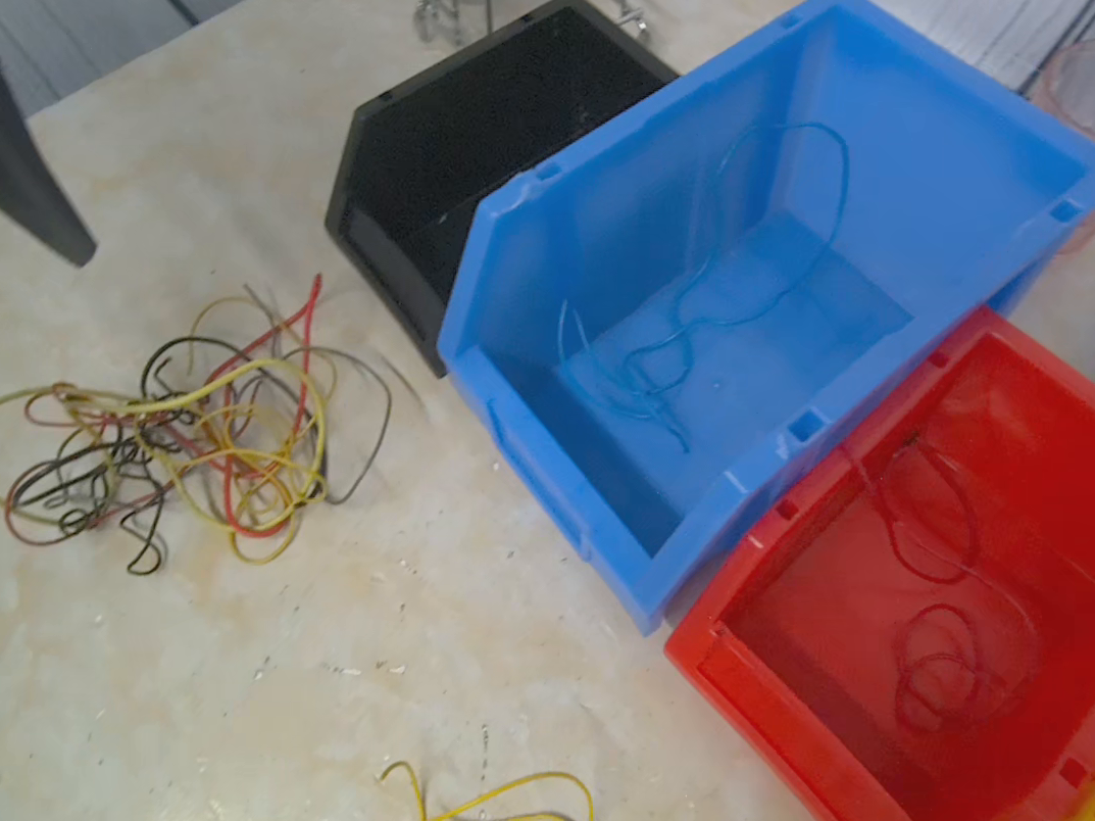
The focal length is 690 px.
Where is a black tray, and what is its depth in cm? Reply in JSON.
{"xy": [493, 109], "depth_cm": 38.2}
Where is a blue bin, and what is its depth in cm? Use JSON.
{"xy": [683, 322], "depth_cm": 37.1}
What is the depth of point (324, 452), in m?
0.36
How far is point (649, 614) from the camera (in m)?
0.26
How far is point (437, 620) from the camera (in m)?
0.32
